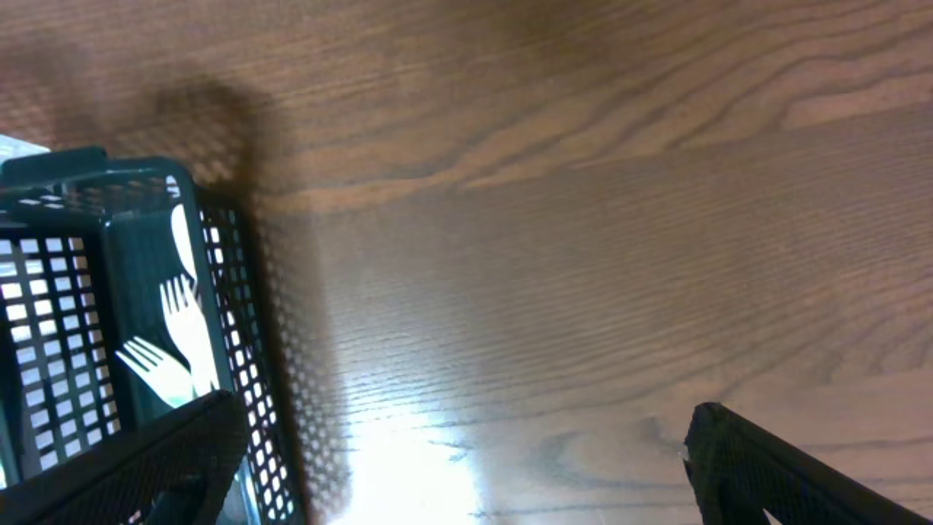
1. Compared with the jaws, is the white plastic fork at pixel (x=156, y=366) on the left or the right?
Left.
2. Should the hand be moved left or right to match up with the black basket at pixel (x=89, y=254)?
Left.
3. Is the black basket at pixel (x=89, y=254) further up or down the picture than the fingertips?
Up.
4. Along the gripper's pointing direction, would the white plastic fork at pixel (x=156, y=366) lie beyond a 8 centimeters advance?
Yes.
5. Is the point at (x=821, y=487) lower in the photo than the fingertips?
Yes.
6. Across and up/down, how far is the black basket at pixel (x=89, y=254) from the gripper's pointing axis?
24.9 centimeters to the left and 5.4 centimeters down.
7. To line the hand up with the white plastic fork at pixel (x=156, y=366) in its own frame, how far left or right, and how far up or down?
20.7 centimeters to the left and 12.5 centimeters down.
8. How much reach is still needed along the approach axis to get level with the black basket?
21.1 centimeters.
